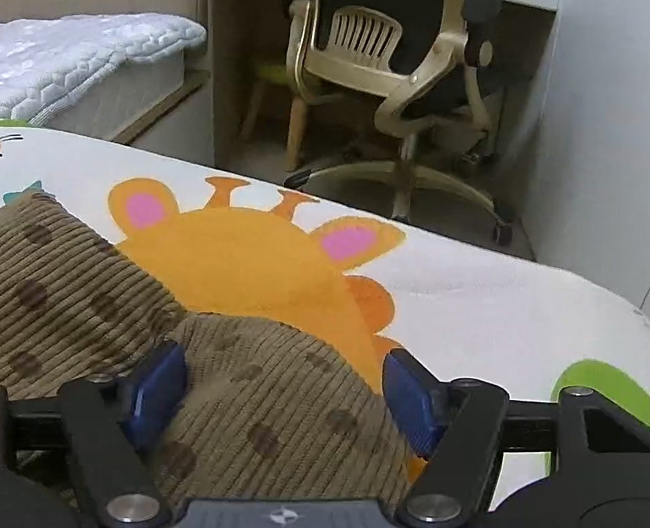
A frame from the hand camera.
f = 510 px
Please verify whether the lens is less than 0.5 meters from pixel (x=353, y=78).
No.

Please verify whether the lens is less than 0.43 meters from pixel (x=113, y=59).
No.

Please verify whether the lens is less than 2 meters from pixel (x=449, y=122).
Yes.

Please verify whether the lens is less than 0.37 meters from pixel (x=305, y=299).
Yes.

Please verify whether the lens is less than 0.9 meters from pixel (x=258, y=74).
No.

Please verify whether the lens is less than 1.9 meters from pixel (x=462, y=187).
Yes.

